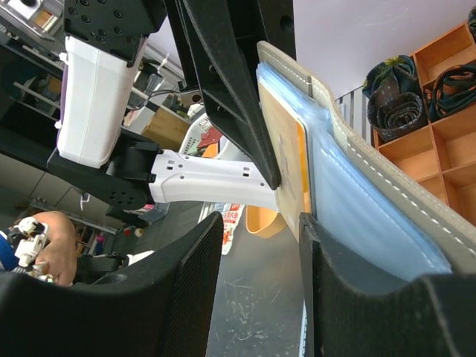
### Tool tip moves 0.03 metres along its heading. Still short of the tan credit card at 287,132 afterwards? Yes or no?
no

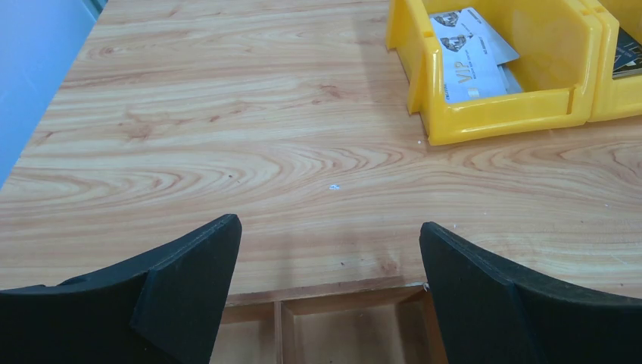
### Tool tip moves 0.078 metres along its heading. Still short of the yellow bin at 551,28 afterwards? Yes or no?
yes

